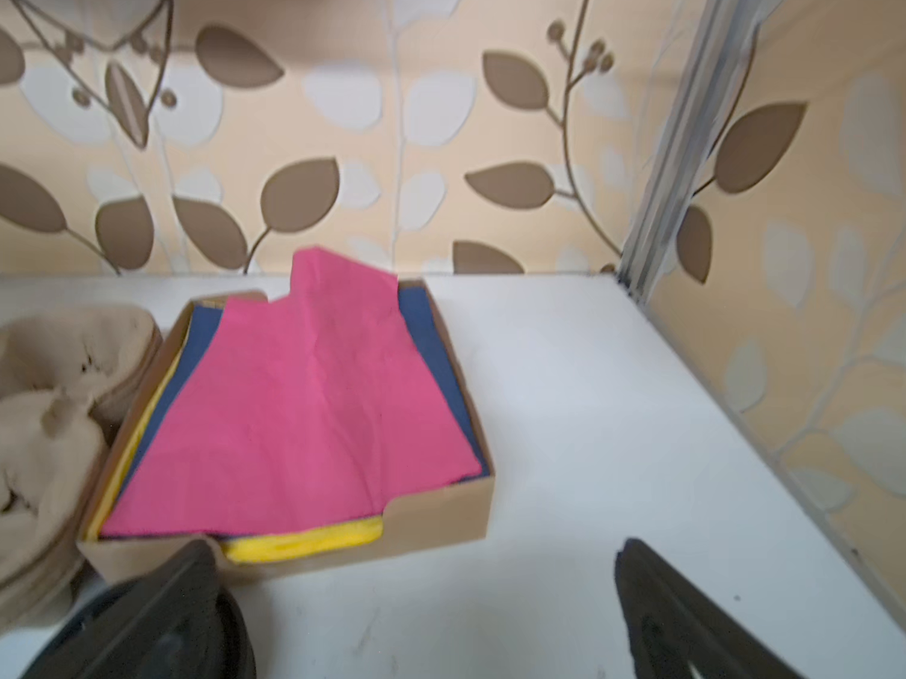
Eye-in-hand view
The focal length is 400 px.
Relative to the gripper, how far over to the left or right is the pink napkin at x=311, y=426? 5.7 cm to the left
How far in front of the end effector tip, along its axis, is the pink napkin at x=311, y=426? 12.8 cm
